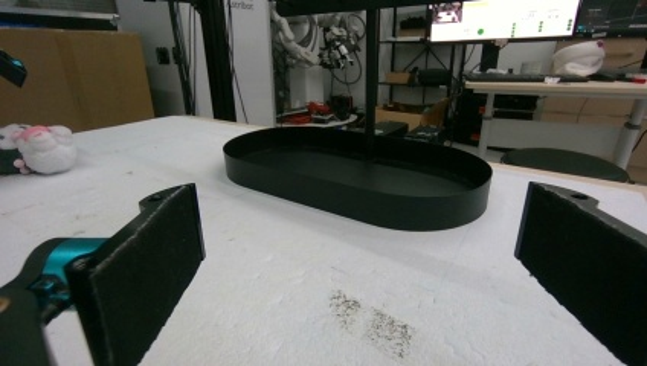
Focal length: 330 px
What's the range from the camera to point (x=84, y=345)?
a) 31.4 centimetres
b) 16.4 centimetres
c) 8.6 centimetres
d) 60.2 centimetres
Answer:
b) 16.4 centimetres
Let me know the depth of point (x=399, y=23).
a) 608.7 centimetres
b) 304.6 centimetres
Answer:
b) 304.6 centimetres
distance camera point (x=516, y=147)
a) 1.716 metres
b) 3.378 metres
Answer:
a) 1.716 metres
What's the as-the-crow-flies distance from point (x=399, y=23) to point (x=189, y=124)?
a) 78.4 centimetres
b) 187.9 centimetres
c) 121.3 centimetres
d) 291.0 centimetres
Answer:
d) 291.0 centimetres
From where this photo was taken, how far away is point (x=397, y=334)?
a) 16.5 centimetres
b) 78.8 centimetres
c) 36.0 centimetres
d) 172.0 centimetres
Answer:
a) 16.5 centimetres
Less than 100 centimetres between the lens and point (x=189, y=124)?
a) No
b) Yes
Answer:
b) Yes
